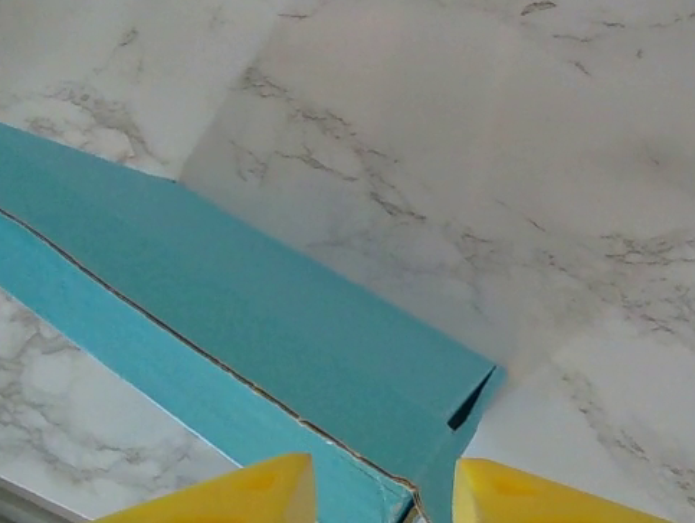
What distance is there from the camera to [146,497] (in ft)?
1.040

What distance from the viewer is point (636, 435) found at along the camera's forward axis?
227 millimetres

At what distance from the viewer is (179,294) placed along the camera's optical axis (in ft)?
0.512

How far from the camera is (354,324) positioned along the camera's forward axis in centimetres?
20.7

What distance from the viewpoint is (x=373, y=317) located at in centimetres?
23.5

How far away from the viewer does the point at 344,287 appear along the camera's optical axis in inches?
10.53

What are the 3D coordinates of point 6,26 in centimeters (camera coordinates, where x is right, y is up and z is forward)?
(-21.2, 14.6, 36.5)

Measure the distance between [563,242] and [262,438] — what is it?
160 mm

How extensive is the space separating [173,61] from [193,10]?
1.15 inches

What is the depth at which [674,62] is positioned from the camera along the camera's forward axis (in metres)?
0.226

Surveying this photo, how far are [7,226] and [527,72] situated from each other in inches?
8.20

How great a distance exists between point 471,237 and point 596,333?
0.068m

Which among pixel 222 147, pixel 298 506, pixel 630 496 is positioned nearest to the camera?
pixel 298 506

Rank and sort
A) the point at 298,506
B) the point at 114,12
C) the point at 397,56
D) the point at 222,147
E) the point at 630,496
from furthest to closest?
the point at 114,12 > the point at 222,147 > the point at 397,56 > the point at 630,496 > the point at 298,506

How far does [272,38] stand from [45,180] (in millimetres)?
157

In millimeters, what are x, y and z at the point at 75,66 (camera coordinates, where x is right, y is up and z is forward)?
(-160, 115, 343)

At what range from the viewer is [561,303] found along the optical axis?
0.786ft

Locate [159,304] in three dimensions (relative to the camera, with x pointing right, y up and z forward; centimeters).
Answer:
(-4.9, -1.1, 15.1)

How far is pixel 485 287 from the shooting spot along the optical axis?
25.2cm

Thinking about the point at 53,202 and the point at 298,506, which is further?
the point at 53,202

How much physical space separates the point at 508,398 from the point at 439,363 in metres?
0.057

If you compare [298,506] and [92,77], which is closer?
[298,506]

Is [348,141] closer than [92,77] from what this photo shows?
Yes
